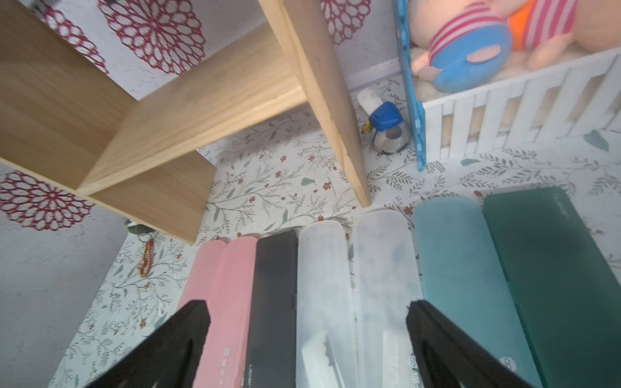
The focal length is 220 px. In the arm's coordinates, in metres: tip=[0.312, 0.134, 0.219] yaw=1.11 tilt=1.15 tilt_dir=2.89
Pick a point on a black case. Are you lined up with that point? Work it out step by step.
Black case: pixel (270, 354)
Going straight down, the gripper lands at: (387, 344)
Offset right in the picture ≈ -0.146 m
Offset up in the picture ≈ -0.008 m
Picture right, in the arm's axes = (cos(yaw), sin(yaw)) = (cos(1.11), sin(1.11)) = (0.445, 0.896)
Picture up, in the arm's axes = (-sin(yaw), cos(yaw)) = (-0.896, 0.445)
Move = offset right × picture right + offset up × picture up = -0.146 × (0.445, 0.896) + (-0.008) × (-0.896, 0.445) = (-0.058, -0.134) m
Target = tip + move = (0.312, 0.134) + (-0.058, -0.134) = (0.254, 0.000) m
Distance to move = √((-0.058)² + (-0.134)²) = 0.146 m
Lined up (within 0.02 m)? 0.146 ≥ 0.02, so no
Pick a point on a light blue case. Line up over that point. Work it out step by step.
Light blue case: pixel (466, 288)
Going straight down, the gripper lands at: (387, 344)
Offset right in the picture ≈ 0.094 m
Offset up in the picture ≈ 0.047 m
Picture right, in the arm's axes = (cos(yaw), sin(yaw)) = (cos(1.11), sin(1.11)) = (0.445, 0.896)
Picture up, in the arm's axes = (-sin(yaw), cos(yaw)) = (-0.896, 0.445)
Move = offset right × picture right + offset up × picture up = 0.094 × (0.445, 0.896) + 0.047 × (-0.896, 0.445) = (0.000, 0.105) m
Target = tip + move = (0.312, 0.134) + (0.000, 0.105) = (0.312, 0.239) m
Distance to move = √(0.000² + 0.105²) = 0.105 m
Lined up already (within 0.02 m)? 0.105 ≥ 0.02, so no
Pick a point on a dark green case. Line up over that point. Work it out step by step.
Dark green case: pixel (563, 285)
Going straight down, the gripper lands at: (387, 344)
Offset right in the picture ≈ 0.166 m
Offset up in the picture ≈ 0.038 m
Picture right, in the arm's axes = (cos(yaw), sin(yaw)) = (cos(1.11), sin(1.11)) = (0.445, 0.896)
Picture up, in the arm's axes = (-sin(yaw), cos(yaw)) = (-0.896, 0.445)
Move = offset right × picture right + offset up × picture up = 0.166 × (0.445, 0.896) + 0.038 × (-0.896, 0.445) = (0.040, 0.166) m
Target = tip + move = (0.312, 0.134) + (0.040, 0.166) = (0.352, 0.300) m
Distance to move = √(0.040² + 0.166²) = 0.171 m
Lined up already (within 0.02 m)? 0.171 ≥ 0.02, so no
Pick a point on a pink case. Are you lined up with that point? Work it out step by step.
Pink case: pixel (223, 359)
Going straight down, the gripper lands at: (387, 344)
Offset right in the picture ≈ -0.229 m
Offset up in the picture ≈ -0.012 m
Picture right, in the arm's axes = (cos(yaw), sin(yaw)) = (cos(1.11), sin(1.11)) = (0.445, 0.896)
Picture up, in the arm's axes = (-sin(yaw), cos(yaw)) = (-0.896, 0.445)
Move = offset right × picture right + offset up × picture up = -0.229 × (0.445, 0.896) + (-0.012) × (-0.896, 0.445) = (-0.091, -0.211) m
Target = tip + move = (0.312, 0.134) + (-0.091, -0.211) = (0.221, -0.077) m
Distance to move = √((-0.091)² + (-0.211)²) = 0.230 m
Lined up (within 0.02 m)? 0.230 ≥ 0.02, so no
